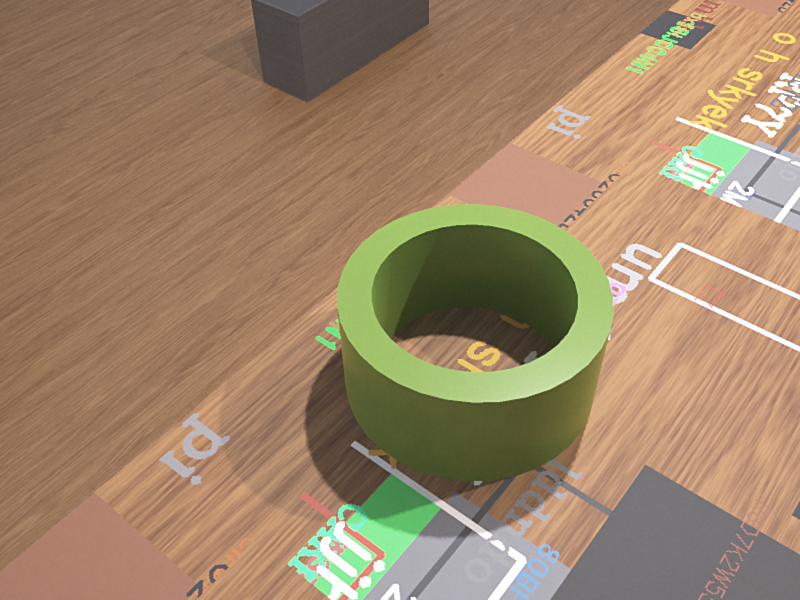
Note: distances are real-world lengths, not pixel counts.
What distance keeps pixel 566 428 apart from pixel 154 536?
152 mm

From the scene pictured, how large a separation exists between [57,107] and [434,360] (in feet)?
6.485

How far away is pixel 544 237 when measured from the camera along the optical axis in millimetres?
330

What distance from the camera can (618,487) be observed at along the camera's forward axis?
30.7cm

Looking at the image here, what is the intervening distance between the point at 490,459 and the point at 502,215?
100 millimetres

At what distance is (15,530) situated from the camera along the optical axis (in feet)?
4.149

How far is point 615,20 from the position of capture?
230.6cm

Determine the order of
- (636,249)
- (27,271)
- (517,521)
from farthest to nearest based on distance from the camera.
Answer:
(27,271)
(636,249)
(517,521)

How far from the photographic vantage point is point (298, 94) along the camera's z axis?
2.056 metres

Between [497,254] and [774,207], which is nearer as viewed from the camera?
[497,254]

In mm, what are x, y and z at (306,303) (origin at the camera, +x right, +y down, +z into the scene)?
(-176, 7, 1581)

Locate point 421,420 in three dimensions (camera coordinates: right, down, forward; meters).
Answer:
(0.007, 0.041, 0.289)

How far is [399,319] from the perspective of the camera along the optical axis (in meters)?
0.358

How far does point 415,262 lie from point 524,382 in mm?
83

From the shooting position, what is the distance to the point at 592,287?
0.311 meters

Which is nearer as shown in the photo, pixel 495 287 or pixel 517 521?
pixel 517 521

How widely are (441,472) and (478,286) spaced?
0.292ft

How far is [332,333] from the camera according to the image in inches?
14.25

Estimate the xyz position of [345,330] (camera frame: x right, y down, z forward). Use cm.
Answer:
(-1.9, 1.1, 29.8)

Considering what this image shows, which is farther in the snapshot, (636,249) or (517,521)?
(636,249)

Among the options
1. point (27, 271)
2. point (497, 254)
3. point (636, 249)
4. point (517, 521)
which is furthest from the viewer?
point (27, 271)

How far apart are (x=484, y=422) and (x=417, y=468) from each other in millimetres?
42

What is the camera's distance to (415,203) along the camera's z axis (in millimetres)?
1779
